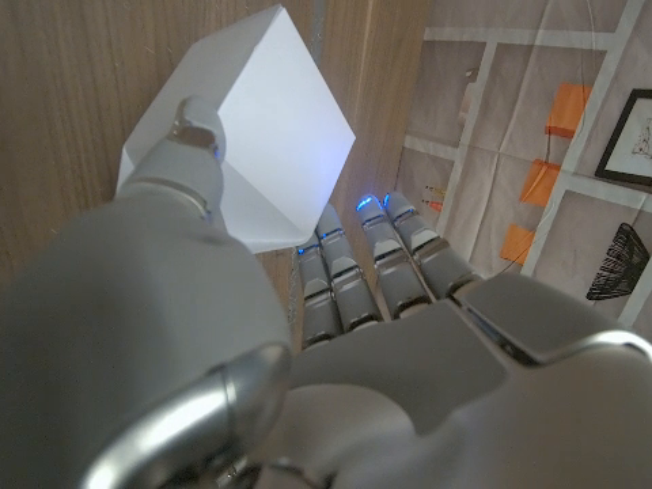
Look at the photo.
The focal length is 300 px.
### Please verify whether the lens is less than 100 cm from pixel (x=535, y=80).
yes

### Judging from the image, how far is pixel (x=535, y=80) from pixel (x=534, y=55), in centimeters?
The distance is about 3.3 cm.

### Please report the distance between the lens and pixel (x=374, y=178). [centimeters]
It's roughly 55.1 cm from the lens.

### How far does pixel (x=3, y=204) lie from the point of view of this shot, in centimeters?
Looks like 22.9 cm.

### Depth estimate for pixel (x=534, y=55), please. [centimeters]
The depth is 41.7 cm.

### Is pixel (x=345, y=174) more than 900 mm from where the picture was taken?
no

